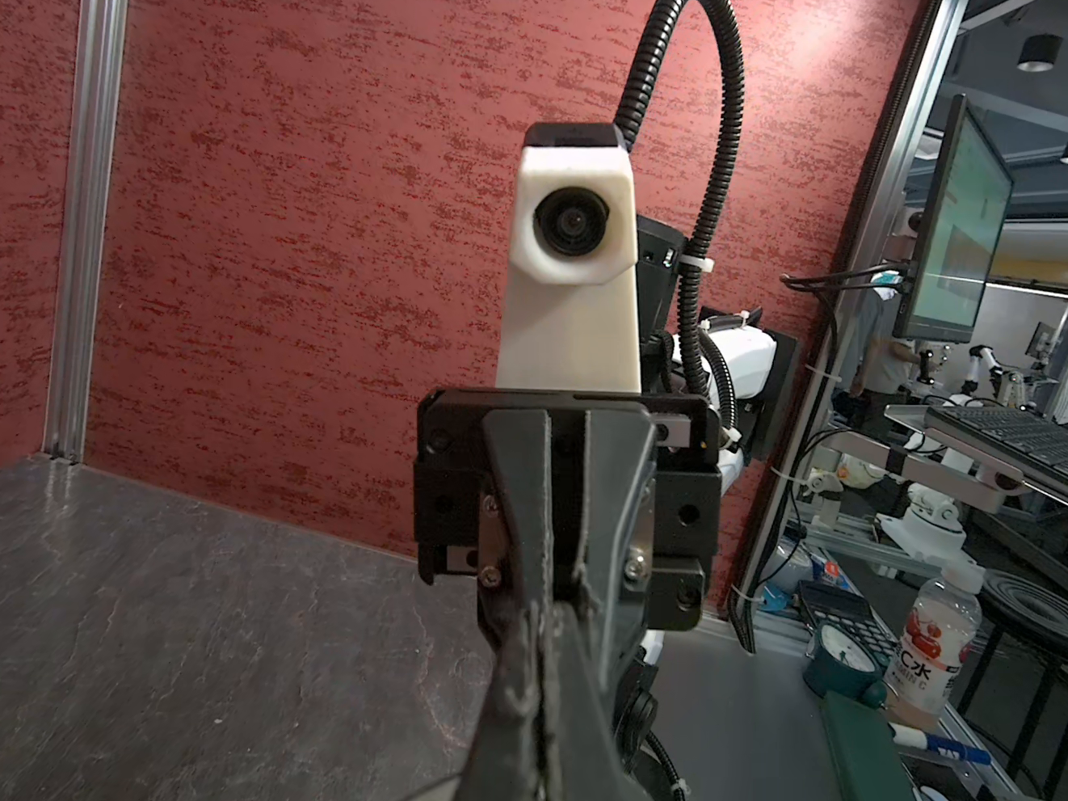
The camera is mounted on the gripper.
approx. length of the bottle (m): 0.207
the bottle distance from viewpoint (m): 0.672
